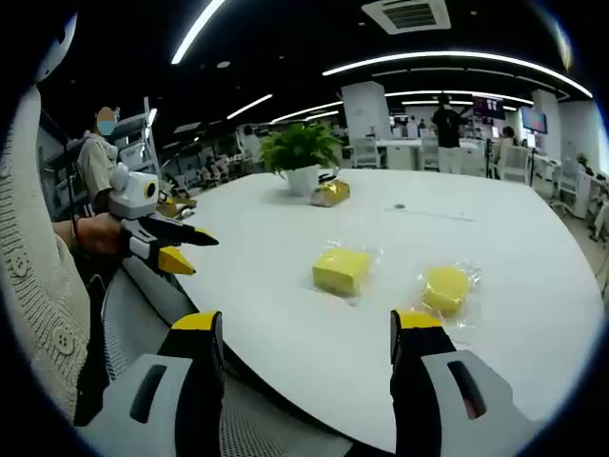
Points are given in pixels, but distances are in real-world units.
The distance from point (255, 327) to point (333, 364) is 14.1 cm.
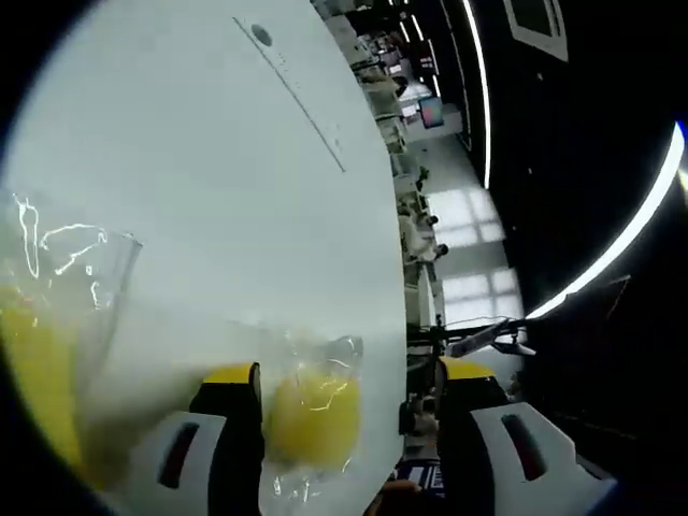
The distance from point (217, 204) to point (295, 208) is 8.9 cm.
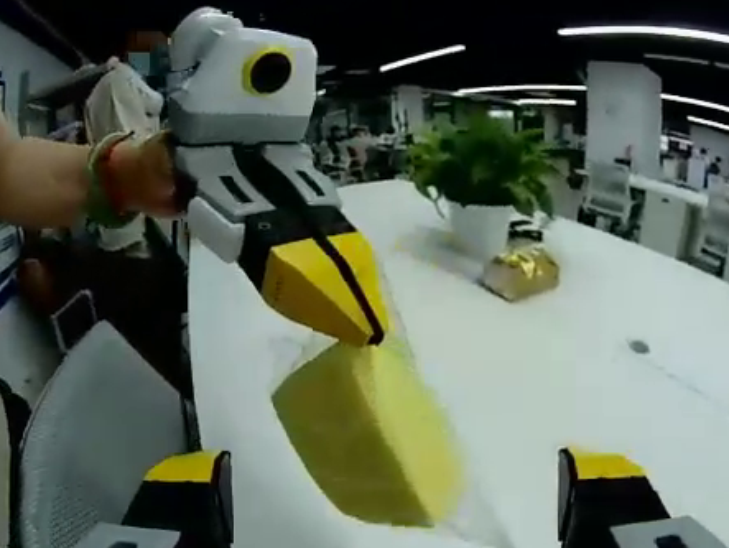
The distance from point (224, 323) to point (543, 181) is 71.5 cm.
